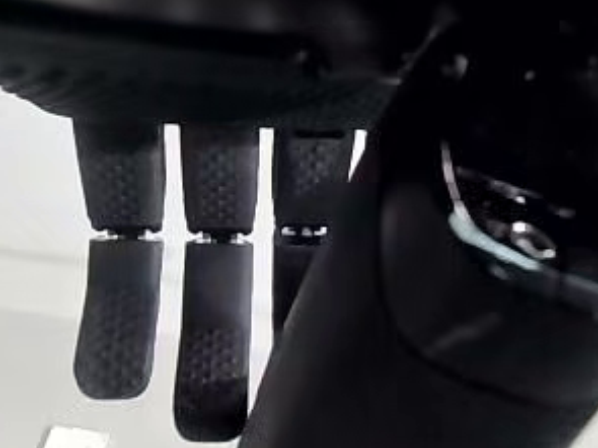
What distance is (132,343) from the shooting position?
13.8cm

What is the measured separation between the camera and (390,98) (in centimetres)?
7.8

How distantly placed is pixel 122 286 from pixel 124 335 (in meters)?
0.01

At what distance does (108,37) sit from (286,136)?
5.7 centimetres

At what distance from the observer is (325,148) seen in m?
0.12

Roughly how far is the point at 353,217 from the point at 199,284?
7.2 centimetres

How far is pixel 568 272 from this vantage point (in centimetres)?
6.2

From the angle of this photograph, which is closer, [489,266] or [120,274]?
[489,266]

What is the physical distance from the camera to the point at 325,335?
77mm

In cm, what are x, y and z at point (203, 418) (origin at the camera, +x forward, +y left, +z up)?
(13.0, 2.0, -4.2)

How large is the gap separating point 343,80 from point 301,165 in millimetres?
50

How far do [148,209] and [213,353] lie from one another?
3.5 centimetres

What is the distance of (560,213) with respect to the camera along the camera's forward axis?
2.61 inches

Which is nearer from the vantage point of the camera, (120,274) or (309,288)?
(309,288)

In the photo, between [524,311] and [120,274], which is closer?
[524,311]

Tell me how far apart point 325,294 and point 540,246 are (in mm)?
26

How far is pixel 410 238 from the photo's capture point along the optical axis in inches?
2.76

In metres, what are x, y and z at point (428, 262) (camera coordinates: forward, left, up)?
(0.068, -0.014, -0.004)

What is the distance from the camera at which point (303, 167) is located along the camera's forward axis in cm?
12.2

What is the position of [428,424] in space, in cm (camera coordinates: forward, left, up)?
(7.2, -1.5, -2.4)

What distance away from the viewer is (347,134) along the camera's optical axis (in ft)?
0.39
